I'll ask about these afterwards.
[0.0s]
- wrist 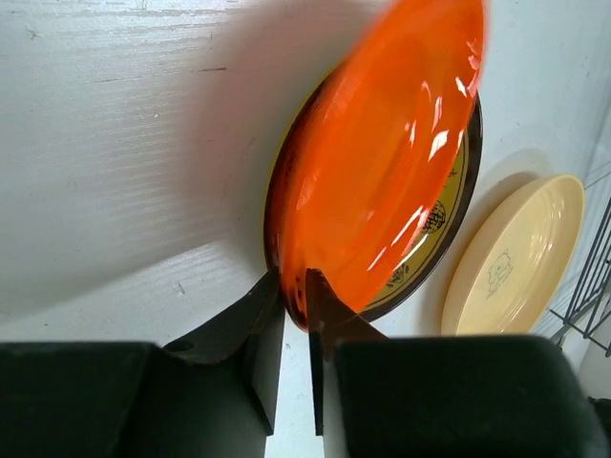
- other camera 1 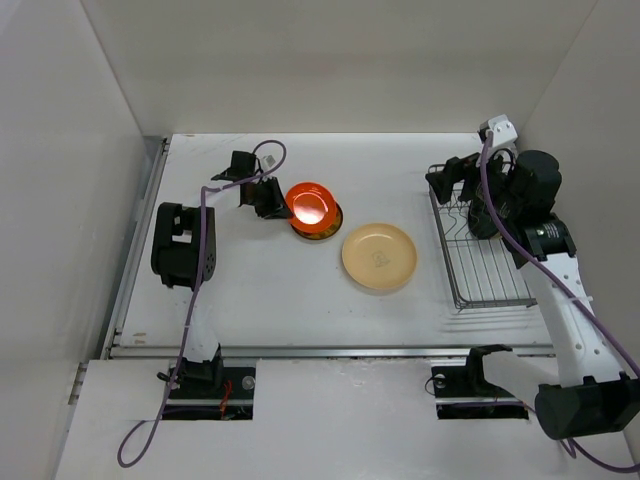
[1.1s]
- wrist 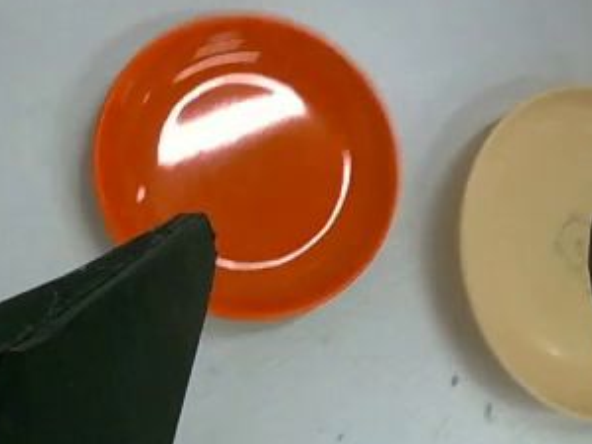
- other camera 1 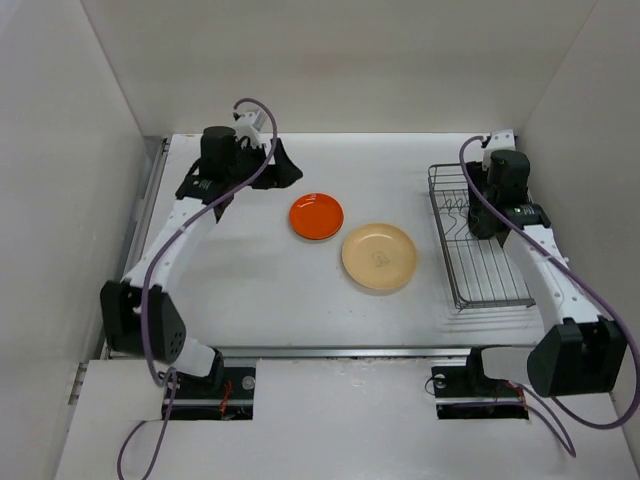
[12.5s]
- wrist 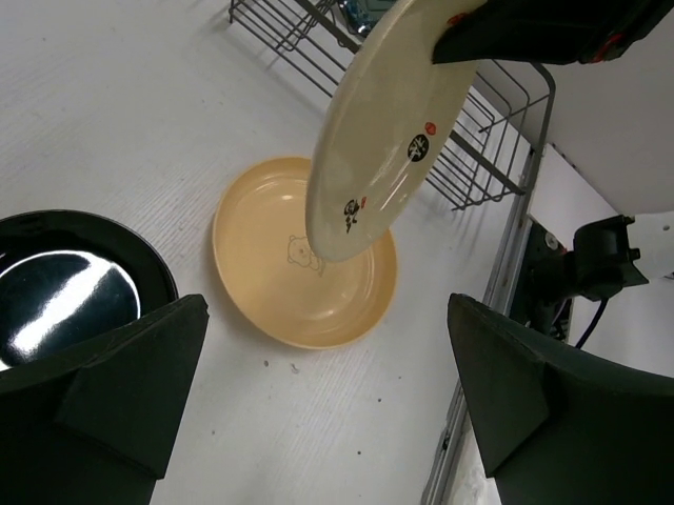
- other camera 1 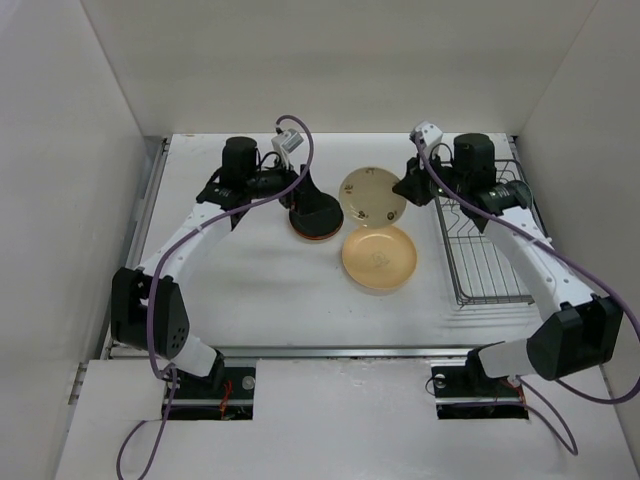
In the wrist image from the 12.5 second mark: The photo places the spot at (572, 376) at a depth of 73 mm.
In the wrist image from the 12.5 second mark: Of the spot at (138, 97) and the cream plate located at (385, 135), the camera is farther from the spot at (138, 97).
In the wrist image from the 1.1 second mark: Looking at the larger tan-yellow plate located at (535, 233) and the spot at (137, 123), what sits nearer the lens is the spot at (137, 123).
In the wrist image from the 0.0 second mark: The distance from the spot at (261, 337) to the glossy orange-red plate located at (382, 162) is 118 mm.
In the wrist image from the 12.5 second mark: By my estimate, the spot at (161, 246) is 350 mm from the camera.
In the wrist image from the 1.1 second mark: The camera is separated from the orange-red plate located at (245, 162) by 397 mm.
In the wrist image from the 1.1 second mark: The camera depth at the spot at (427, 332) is 421 mm.
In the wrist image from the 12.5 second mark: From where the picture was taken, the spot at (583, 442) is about 68 mm away.
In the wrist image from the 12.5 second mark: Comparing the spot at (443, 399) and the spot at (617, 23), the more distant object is the spot at (443, 399).
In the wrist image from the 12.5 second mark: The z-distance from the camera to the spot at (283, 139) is 450 mm.
